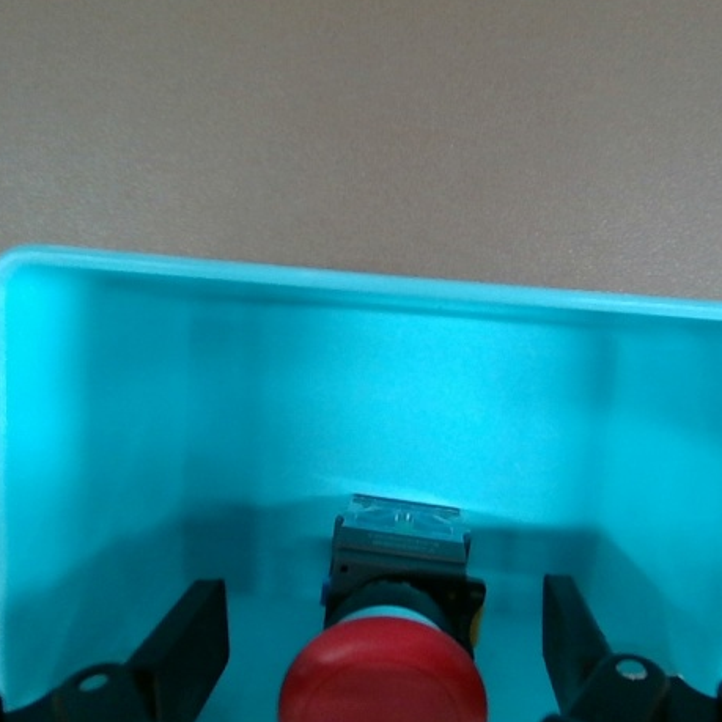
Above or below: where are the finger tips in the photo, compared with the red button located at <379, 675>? Above.
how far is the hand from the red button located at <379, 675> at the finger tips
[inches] Roughly 2.4 inches.
